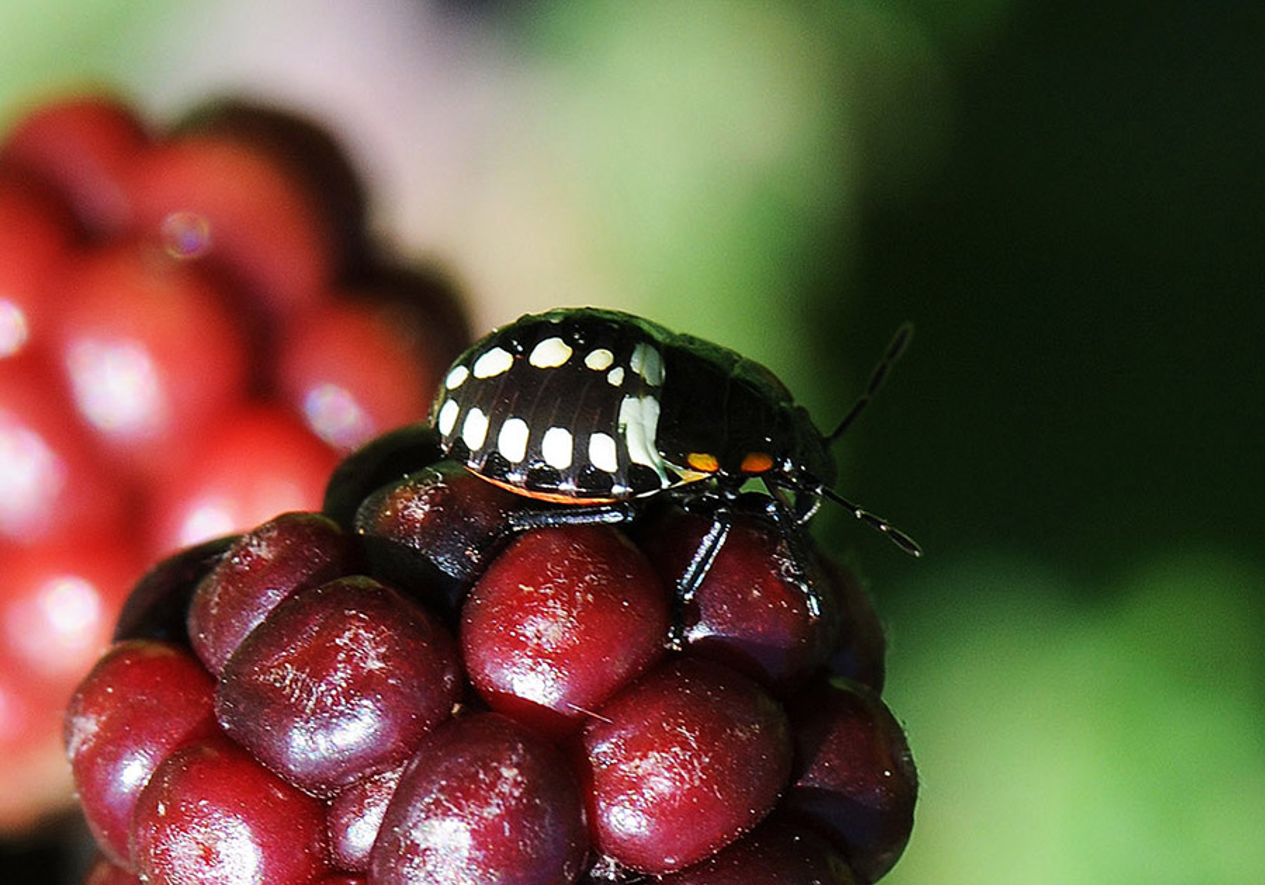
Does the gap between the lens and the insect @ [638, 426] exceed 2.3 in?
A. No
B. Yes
A

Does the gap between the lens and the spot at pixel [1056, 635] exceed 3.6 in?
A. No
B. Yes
A

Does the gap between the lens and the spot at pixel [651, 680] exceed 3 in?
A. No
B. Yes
A

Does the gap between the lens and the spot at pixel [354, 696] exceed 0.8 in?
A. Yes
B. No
A

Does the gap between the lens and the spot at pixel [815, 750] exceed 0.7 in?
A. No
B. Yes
B

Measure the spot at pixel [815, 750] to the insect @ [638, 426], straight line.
0.007 m.

